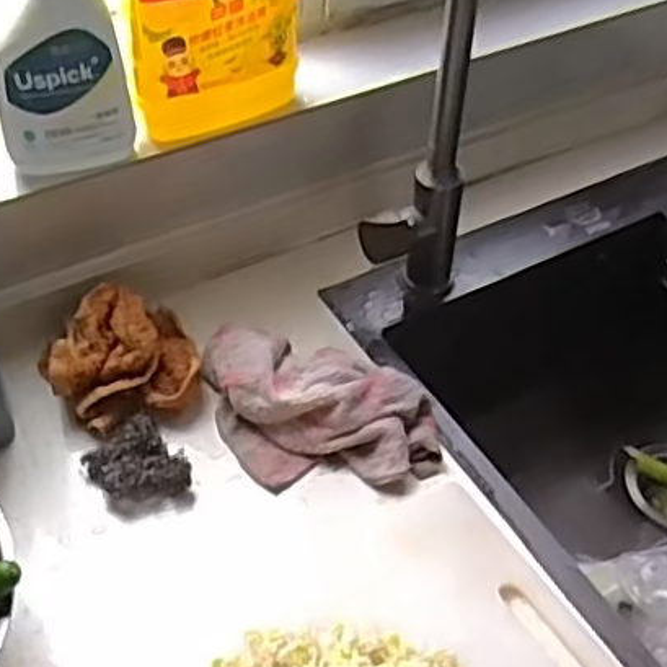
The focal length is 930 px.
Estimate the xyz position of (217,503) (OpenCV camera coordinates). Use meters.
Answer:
(-0.093, 0.135, 0.755)

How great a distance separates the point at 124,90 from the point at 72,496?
1.072 ft

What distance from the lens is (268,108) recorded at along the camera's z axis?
84.5cm

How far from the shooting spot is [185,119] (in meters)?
0.813

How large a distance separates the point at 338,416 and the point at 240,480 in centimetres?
9.8

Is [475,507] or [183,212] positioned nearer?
[475,507]

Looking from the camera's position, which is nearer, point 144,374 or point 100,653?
point 100,653

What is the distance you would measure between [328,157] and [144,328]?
0.318m

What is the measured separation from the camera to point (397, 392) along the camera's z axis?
2.510 feet

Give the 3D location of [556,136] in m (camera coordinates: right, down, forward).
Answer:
(0.267, -0.236, 1.110)

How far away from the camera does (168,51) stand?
746mm

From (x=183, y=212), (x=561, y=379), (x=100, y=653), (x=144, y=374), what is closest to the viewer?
(x=100, y=653)

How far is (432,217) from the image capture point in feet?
2.786

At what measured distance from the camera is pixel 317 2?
3.063 ft

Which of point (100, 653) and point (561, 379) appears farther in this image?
point (561, 379)

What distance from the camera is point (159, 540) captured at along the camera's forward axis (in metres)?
0.732

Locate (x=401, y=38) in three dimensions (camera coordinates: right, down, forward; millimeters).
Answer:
(74, -317, 990)

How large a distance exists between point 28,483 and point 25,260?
21.5 centimetres

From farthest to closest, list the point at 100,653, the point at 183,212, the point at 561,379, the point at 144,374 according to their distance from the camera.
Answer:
the point at 561,379, the point at 183,212, the point at 144,374, the point at 100,653

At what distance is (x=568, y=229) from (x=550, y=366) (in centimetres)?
39.2

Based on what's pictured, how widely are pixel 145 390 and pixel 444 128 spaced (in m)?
0.334

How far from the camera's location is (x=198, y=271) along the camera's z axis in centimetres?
94.1

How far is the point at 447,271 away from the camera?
909mm
